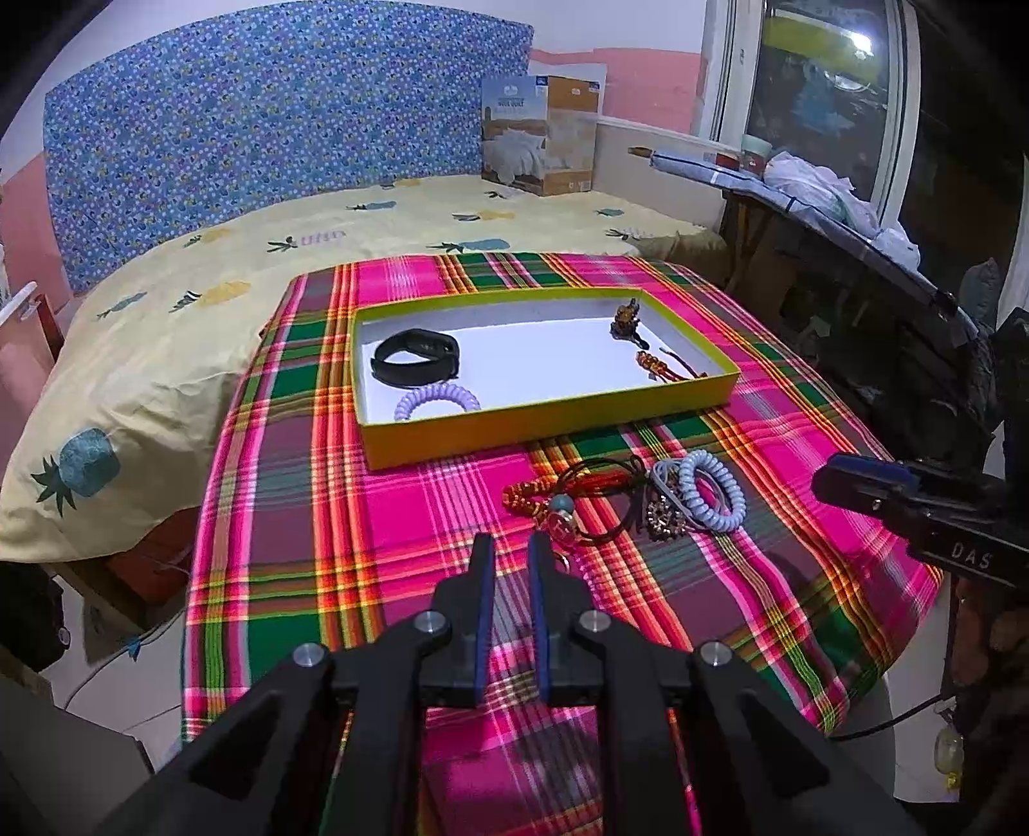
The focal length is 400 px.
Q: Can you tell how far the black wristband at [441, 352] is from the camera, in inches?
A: 11.3in
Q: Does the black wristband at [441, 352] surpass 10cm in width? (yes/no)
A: No
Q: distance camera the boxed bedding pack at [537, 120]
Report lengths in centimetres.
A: 110.3cm
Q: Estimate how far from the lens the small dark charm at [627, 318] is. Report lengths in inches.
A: 13.2in
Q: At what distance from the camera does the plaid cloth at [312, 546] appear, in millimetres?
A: 177mm
